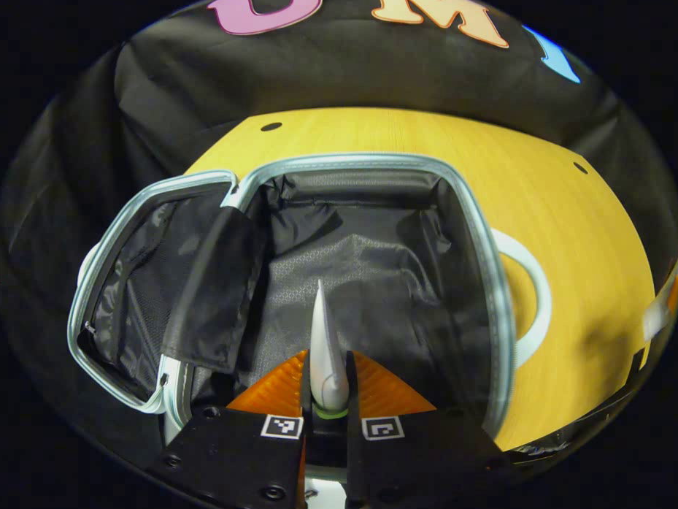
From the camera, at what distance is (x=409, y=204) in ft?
0.803

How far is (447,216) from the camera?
0.209m

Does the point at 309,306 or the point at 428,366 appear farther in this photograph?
the point at 309,306

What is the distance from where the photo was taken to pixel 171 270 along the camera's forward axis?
211 millimetres

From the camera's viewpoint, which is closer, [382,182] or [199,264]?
[199,264]

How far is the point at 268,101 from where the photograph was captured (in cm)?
49.9

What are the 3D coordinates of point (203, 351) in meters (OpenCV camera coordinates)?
(-0.098, 0.079, 0.135)

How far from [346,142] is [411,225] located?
10.29 inches

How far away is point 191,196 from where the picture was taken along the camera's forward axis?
0.887 feet

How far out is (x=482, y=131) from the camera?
0.410 meters

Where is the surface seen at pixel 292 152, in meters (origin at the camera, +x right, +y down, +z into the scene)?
(-0.086, -0.216, 0.391)

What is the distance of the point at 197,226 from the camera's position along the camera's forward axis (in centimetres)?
24.3

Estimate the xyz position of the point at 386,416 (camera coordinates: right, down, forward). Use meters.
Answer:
(0.018, 0.069, 0.067)

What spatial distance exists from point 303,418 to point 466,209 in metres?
0.194

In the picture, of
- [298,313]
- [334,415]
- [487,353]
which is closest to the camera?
[334,415]

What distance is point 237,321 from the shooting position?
175 millimetres

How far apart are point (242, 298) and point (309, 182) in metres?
0.150

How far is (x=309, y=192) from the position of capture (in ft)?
0.819

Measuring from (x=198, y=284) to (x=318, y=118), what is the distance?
1.700 ft

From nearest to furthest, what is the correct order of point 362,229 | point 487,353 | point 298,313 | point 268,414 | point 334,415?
point 268,414 < point 334,415 < point 487,353 < point 298,313 < point 362,229

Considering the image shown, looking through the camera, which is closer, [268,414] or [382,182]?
[268,414]

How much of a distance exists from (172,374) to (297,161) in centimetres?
24.6

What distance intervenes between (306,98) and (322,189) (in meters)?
0.468
